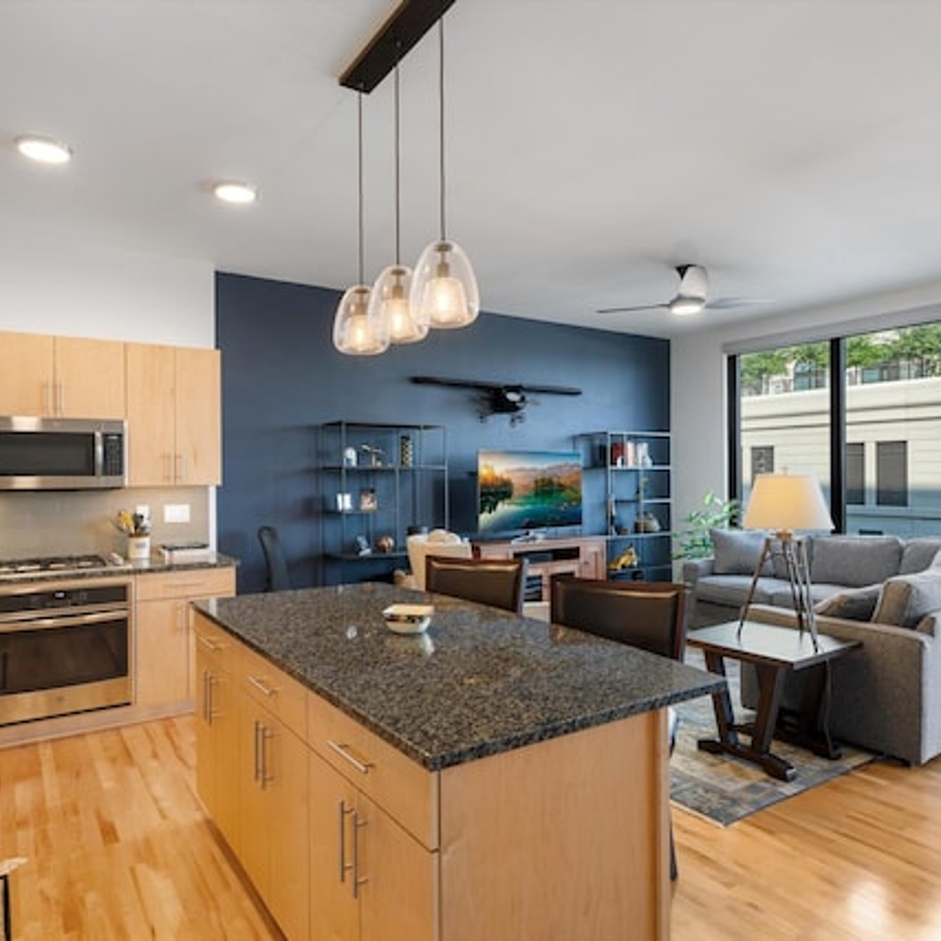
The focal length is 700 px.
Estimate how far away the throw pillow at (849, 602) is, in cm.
354.1
